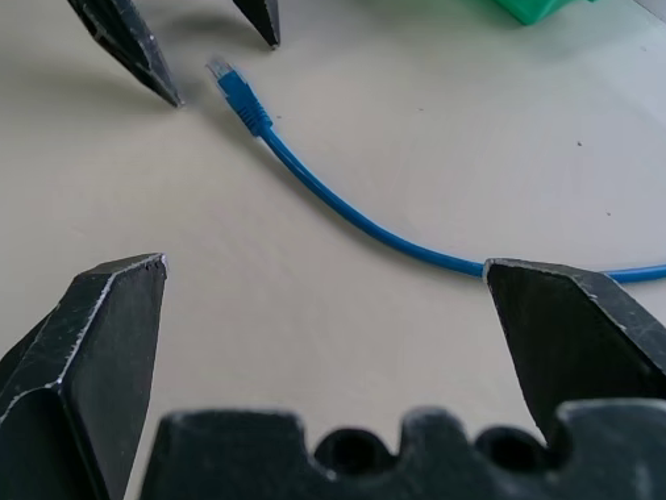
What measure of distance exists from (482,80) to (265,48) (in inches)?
3.83

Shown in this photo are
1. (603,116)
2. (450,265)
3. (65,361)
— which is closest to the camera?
(65,361)

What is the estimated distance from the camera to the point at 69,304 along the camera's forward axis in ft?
0.23

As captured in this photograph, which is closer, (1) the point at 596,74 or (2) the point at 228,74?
(2) the point at 228,74

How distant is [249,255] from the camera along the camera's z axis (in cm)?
18.4

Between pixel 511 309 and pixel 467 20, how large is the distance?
0.660 ft

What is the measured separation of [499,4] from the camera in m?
0.26

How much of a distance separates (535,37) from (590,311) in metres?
0.22

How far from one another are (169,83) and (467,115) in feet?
0.41

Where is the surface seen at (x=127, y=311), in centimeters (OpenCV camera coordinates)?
(-3.1, 0.9, 7.7)

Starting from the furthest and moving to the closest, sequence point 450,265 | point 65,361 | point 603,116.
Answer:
point 603,116 > point 450,265 > point 65,361

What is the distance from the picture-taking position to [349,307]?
179mm

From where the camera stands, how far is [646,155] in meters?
0.23

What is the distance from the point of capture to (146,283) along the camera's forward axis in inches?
3.50

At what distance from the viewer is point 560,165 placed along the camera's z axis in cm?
22.0

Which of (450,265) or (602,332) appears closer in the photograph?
(602,332)

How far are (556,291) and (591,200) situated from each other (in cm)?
14.9

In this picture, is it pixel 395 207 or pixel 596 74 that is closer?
pixel 395 207

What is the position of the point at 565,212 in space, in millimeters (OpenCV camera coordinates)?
(89, -14, 208)

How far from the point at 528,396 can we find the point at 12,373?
79 mm

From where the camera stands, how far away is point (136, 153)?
19.7 centimetres

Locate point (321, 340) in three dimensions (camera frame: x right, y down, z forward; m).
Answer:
(-0.004, 0.030, 0.172)

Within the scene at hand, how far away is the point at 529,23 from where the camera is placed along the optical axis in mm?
250
